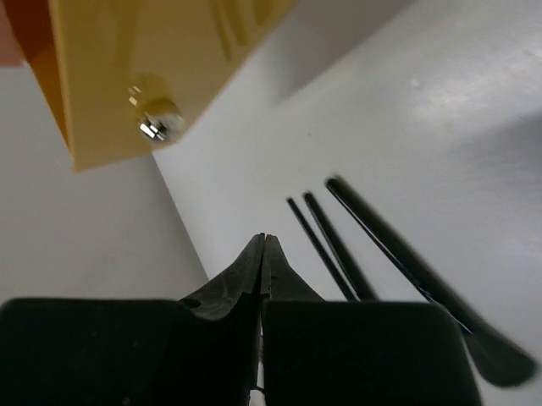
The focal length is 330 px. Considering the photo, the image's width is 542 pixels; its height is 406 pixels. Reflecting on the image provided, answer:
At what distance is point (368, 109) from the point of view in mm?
232

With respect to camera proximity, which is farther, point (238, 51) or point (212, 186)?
point (212, 186)

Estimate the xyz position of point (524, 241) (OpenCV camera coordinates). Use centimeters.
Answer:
(13.6, 2.3, 18.1)

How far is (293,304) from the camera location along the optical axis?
3.4 cm

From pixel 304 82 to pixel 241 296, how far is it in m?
0.230

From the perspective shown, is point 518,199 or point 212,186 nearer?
point 518,199

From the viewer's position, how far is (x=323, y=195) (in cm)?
30.7

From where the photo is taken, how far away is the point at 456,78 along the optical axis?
0.586 ft

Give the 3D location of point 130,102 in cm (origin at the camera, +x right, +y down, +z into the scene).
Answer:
(-6.6, -4.3, 14.7)

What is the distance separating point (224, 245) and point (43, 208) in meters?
0.397

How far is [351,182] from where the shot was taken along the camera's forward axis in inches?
10.67

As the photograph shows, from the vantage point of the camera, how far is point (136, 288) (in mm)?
725

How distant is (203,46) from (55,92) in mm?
161

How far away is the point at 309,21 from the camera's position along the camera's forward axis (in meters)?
0.245

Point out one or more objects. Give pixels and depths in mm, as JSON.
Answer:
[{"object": "drawer knob", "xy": [157, 121], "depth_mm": 159}]

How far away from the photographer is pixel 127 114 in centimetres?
15.6

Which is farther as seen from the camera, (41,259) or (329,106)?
(41,259)

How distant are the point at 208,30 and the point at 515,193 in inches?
6.79
